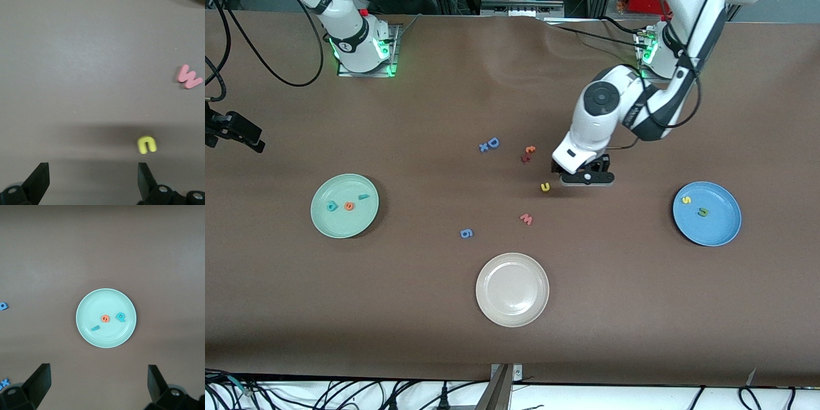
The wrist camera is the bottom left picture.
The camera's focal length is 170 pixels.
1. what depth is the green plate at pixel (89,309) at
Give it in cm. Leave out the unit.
56.4
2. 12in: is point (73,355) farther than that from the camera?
yes
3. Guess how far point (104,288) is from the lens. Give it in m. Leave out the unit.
0.532
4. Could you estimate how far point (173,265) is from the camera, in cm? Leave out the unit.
53.5
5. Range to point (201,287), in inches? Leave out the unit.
21.1
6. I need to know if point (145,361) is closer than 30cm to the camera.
no
